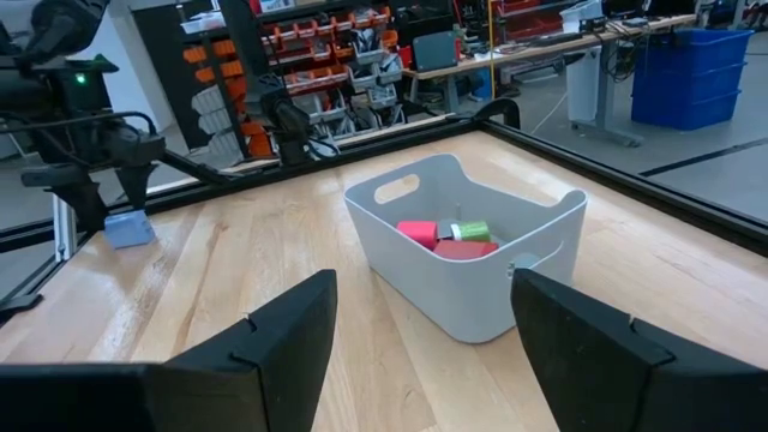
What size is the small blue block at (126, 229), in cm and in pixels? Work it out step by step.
Physical size ≈ 6.6 cm
Edge pixels: (104, 234), (150, 225)
Apparent size = √((150 − 104)² + (234 − 225)²) = 47 px
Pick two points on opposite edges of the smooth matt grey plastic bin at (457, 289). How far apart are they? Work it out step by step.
Physical size ≈ 19.5 cm
Edge pixels: (353, 219), (570, 279)
Apparent size = √((570 − 353)² + (279 − 219)²) = 225 px
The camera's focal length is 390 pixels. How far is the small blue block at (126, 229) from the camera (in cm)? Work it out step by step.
Depth = focal length × physical size / apparent size = 390 × 6.6 / 47 = 54.8 cm
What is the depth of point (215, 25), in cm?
244.2
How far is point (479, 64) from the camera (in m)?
2.316
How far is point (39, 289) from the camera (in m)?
0.509
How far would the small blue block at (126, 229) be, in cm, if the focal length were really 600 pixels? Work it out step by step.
Depth = focal length × physical size / apparent size = 600 × 6.6 / 47 = 84.3 cm
